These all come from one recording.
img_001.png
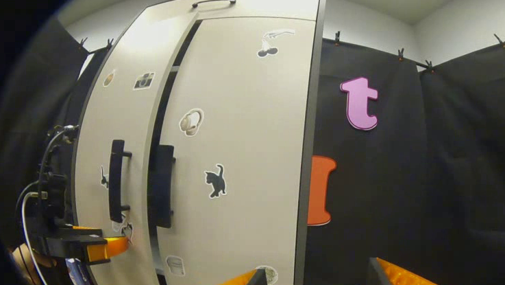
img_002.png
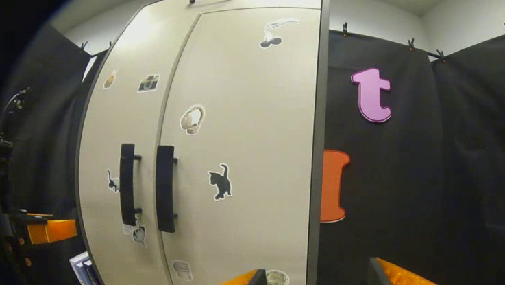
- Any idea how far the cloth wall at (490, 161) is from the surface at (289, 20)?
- 38.4 inches
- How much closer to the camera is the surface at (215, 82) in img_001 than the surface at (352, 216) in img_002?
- 16.2 inches
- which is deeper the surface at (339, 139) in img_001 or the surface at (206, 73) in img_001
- the surface at (339, 139) in img_001
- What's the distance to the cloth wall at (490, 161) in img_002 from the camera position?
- 19.7 inches
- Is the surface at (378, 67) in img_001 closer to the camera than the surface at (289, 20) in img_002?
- no
